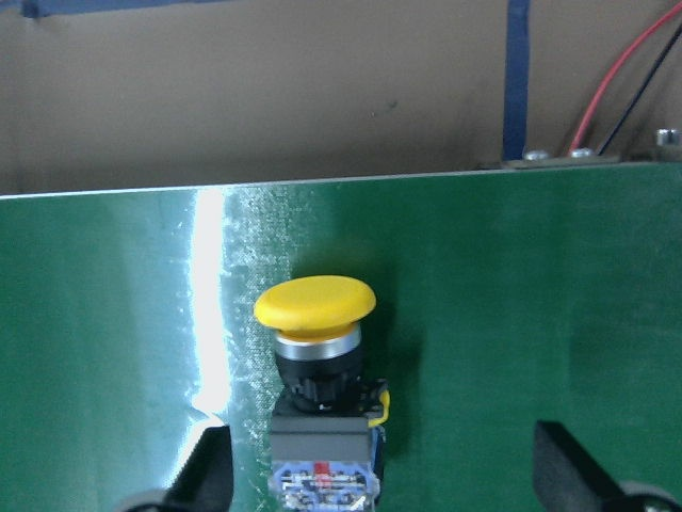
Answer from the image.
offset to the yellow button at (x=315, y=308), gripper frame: Left: 2.0 centimeters, then up: 4.1 centimeters, then forward: 0.0 centimeters.
